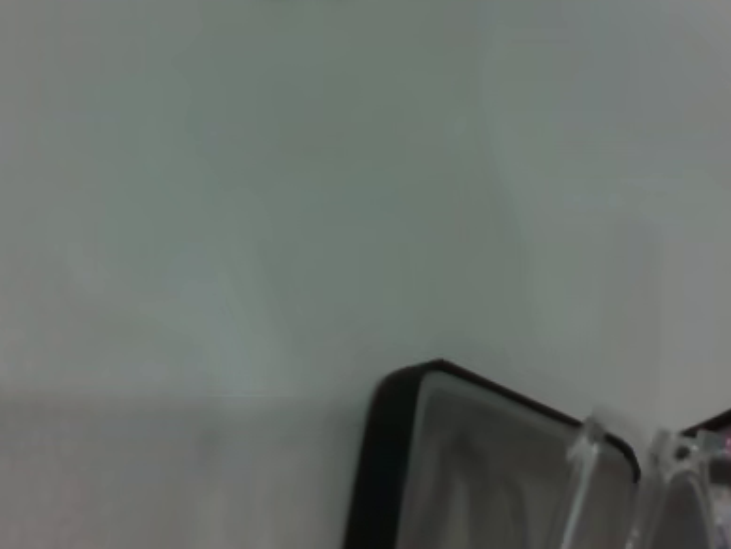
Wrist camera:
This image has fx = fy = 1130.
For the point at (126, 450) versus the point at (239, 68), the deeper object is the point at (239, 68).
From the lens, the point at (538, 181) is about 28.8 cm away.
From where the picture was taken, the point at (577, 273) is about 28.7 cm away.
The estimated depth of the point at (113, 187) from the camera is 21.7 cm.
